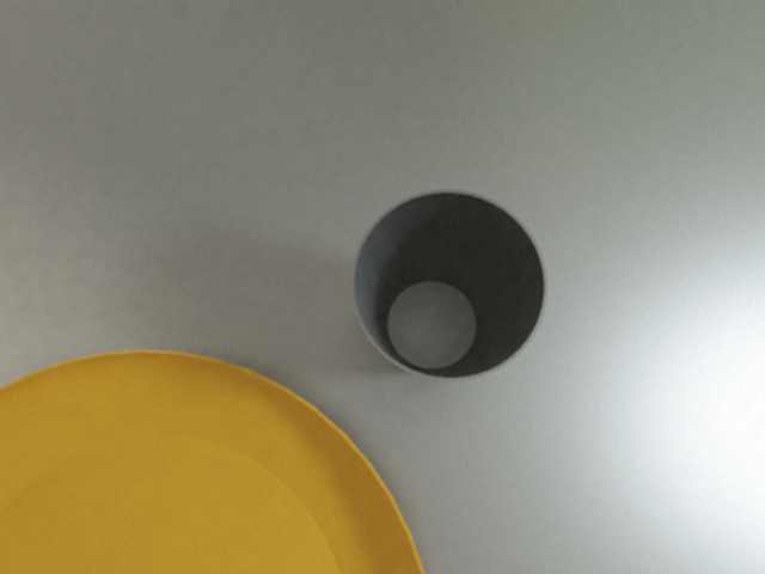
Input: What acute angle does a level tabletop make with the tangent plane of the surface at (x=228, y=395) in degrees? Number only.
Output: 29
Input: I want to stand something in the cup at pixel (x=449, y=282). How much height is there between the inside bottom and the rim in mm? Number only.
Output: 102
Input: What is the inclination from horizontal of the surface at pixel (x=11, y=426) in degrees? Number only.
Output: 30
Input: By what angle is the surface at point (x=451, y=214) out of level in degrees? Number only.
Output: 85
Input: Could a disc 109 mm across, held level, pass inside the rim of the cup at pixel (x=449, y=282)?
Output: No
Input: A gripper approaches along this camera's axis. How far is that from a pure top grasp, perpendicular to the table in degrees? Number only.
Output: 12
